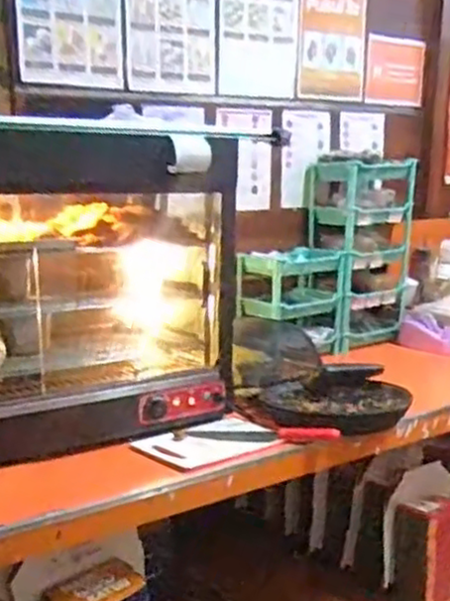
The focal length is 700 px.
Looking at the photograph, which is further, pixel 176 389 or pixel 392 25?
pixel 392 25

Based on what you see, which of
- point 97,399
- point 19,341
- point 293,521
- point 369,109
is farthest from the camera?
point 369,109

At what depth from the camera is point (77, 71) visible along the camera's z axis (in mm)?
1894

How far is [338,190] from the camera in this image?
240.1 centimetres

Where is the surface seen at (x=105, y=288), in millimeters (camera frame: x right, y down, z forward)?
(-265, -23, 1563)

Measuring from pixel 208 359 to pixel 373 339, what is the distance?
34.80 inches

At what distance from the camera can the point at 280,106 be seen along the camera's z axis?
7.561ft

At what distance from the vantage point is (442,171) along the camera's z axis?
271.5 centimetres

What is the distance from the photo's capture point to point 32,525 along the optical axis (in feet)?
3.872

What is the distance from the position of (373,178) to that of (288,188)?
30.3cm

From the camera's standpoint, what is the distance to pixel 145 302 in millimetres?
1649

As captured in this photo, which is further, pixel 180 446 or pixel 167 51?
pixel 167 51

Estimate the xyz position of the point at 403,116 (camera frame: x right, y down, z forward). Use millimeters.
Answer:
(606, -611, 2599)

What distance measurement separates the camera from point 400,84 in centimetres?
258.1

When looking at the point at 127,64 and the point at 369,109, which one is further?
the point at 369,109

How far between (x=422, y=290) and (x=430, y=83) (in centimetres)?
70.5

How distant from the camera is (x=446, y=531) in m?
1.900

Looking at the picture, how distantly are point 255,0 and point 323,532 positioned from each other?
5.194 feet

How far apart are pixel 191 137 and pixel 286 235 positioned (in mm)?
936

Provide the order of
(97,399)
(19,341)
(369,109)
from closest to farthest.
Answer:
(19,341), (97,399), (369,109)

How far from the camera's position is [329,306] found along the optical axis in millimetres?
2305

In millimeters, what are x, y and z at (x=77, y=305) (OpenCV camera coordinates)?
(-320, 15, 1525)

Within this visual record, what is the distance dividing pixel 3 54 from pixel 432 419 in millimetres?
1370
